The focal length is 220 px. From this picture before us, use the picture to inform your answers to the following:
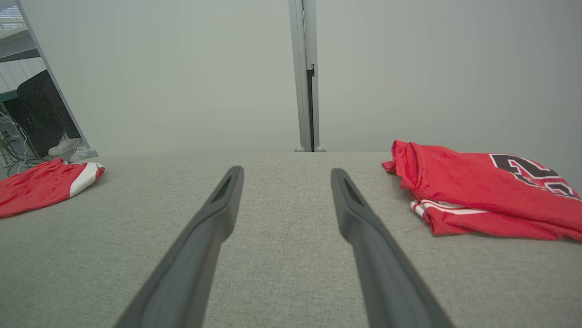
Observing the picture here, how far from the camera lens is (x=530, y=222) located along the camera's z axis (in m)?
0.22

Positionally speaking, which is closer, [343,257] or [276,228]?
[343,257]

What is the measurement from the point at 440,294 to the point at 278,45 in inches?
24.94

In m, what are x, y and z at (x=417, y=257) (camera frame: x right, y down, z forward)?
(0.125, 0.094, 0.212)

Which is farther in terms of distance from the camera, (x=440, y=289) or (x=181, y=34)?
(x=181, y=34)

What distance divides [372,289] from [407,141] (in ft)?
2.30

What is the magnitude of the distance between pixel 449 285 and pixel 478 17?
0.62 meters

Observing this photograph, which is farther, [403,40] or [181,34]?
[181,34]

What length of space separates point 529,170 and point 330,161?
281 millimetres

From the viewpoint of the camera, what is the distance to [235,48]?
641 millimetres

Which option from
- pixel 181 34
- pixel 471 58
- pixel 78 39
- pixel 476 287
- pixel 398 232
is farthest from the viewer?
pixel 78 39

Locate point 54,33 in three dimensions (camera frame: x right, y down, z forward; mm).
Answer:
(-834, -455, 737)

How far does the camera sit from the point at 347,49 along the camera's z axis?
586 mm

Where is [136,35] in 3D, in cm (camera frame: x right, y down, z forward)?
(-48.1, -39.8, 68.2)

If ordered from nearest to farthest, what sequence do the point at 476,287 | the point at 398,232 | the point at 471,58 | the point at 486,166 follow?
1. the point at 476,287
2. the point at 398,232
3. the point at 486,166
4. the point at 471,58

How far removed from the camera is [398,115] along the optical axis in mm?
638

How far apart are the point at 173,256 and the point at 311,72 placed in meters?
0.65

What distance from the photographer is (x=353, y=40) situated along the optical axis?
1.879ft

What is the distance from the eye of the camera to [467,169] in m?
0.28

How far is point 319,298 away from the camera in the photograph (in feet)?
0.62

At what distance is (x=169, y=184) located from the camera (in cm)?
37.5

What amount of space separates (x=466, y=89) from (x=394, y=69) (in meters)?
0.19

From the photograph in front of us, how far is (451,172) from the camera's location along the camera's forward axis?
0.29 metres
